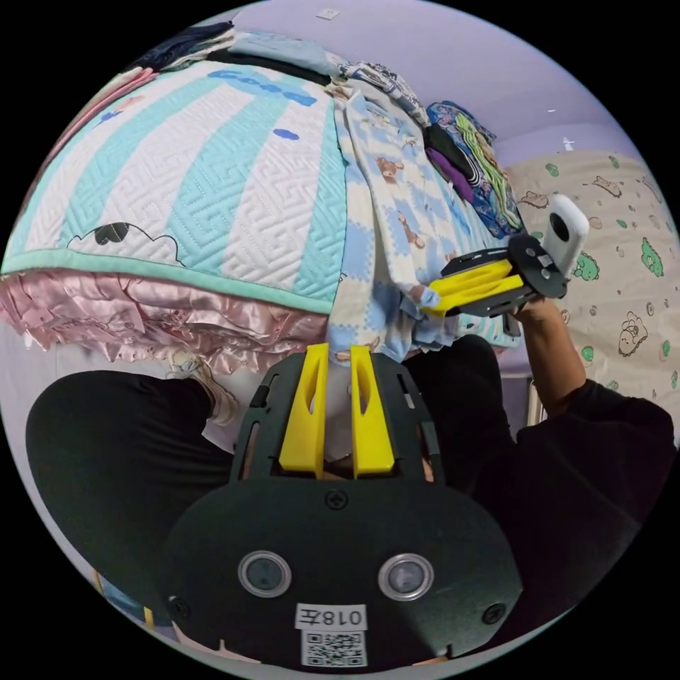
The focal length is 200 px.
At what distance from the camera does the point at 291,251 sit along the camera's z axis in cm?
23.2

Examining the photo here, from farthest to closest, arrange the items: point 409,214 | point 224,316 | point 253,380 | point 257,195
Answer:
1. point 253,380
2. point 409,214
3. point 224,316
4. point 257,195

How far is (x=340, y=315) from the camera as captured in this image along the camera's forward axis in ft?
1.059

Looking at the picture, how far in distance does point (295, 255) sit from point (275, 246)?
0.094 ft

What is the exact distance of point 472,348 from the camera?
1.859 feet

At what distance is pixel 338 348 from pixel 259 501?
1.016ft

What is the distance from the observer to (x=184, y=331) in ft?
1.141

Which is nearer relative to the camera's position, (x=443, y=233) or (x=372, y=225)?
(x=372, y=225)

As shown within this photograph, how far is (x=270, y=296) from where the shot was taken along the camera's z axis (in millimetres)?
251

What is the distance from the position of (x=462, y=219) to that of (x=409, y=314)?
73.2 centimetres

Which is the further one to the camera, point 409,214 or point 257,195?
point 409,214

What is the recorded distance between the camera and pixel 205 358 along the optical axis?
25.46 inches

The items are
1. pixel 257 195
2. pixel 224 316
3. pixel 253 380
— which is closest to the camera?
pixel 257 195

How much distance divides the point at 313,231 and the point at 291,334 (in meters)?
0.217

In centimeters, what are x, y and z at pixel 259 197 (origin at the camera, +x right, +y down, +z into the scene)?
(-9.9, -17.9, 18.8)

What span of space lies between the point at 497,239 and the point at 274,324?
5.826 ft

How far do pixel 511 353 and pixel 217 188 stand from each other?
70.72 inches

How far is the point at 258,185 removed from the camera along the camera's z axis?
0.599 feet

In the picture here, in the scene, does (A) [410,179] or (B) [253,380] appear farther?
(B) [253,380]

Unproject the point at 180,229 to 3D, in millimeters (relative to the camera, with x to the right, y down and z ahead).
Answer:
(-173, -125, 148)

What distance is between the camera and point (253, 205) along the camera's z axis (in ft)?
0.616

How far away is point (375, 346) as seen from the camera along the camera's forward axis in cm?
39.1

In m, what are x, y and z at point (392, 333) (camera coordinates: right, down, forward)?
(0.106, -0.026, 0.408)
